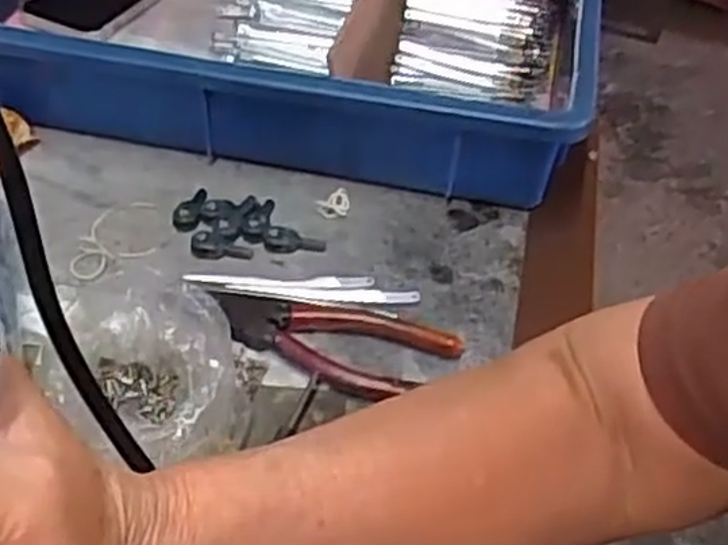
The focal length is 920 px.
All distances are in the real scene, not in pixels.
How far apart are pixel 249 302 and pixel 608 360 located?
21.1 cm

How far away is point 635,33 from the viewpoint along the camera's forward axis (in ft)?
5.607

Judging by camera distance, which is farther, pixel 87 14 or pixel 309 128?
pixel 87 14

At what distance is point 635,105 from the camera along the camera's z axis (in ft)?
5.263

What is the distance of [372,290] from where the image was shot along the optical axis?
493 millimetres

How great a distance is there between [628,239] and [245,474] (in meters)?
1.207

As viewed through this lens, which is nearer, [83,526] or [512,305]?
[83,526]

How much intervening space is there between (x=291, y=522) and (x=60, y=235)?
277 mm

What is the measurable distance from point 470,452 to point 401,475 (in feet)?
0.083

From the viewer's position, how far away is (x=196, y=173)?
562mm

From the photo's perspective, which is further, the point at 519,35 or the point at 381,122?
the point at 519,35

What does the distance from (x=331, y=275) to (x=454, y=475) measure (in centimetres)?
20.0

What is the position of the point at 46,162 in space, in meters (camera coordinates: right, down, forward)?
(-0.196, -0.068, 0.562)

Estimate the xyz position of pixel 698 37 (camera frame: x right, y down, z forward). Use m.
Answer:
(0.617, -0.435, 1.708)

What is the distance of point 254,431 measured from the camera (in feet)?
1.382

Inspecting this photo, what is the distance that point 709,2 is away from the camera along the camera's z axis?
5.557 ft

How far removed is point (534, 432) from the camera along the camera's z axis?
32.4 cm

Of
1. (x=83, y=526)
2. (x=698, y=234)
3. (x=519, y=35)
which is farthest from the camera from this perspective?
(x=698, y=234)

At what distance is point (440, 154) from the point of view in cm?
50.9

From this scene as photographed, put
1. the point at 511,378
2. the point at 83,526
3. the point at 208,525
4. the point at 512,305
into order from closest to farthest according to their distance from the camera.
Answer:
the point at 83,526, the point at 208,525, the point at 511,378, the point at 512,305

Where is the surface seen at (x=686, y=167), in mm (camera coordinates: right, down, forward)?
(524, -171, 1515)

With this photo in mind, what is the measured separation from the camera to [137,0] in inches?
26.01

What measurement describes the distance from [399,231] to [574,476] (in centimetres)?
22.7
